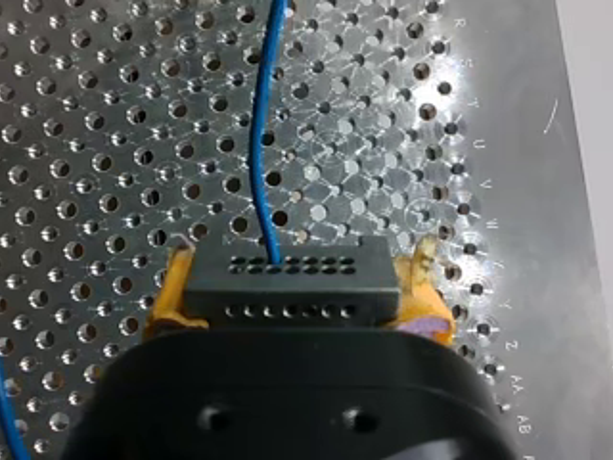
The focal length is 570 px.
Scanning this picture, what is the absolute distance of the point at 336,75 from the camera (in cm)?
28.3

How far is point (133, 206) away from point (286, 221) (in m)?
0.075

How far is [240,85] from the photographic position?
0.920 feet

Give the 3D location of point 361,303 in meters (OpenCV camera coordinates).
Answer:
(0.011, 0.015, 0.116)

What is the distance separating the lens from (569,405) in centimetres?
28.7

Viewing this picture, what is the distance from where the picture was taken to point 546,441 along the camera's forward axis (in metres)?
0.286

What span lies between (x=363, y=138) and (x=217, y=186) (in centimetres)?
7.5

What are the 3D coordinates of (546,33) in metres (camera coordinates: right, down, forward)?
(0.119, -0.097, 0.291)

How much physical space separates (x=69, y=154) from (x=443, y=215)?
0.605 feet

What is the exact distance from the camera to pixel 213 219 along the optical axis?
0.278 meters

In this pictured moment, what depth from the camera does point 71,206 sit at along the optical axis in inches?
10.91

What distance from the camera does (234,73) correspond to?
28.1 cm

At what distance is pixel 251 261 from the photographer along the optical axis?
12.4 centimetres

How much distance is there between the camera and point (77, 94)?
275mm

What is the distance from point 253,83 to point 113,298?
0.125 m

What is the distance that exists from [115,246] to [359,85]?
143mm

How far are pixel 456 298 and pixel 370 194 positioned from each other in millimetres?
66

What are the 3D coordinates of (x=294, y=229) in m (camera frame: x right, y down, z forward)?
(-0.006, 0.000, 0.281)
